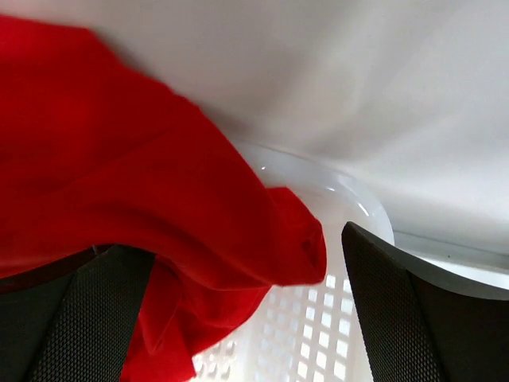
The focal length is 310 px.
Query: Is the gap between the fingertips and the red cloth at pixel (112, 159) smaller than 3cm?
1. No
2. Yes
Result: 1.
